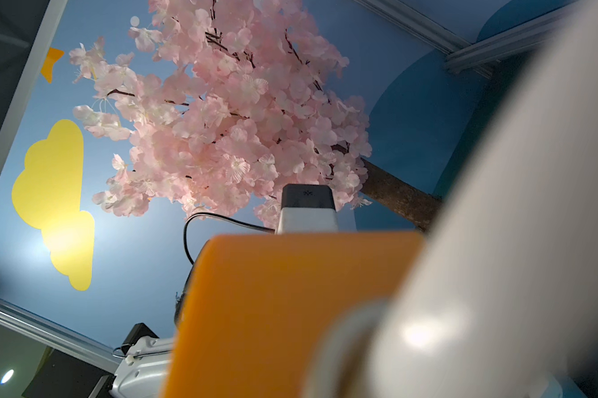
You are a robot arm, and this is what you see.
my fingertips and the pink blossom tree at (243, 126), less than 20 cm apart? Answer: no
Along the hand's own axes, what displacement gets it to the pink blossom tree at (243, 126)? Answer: left: 8.4 cm; down: 5.3 cm; forward: 33.5 cm
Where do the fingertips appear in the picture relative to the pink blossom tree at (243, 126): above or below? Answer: below
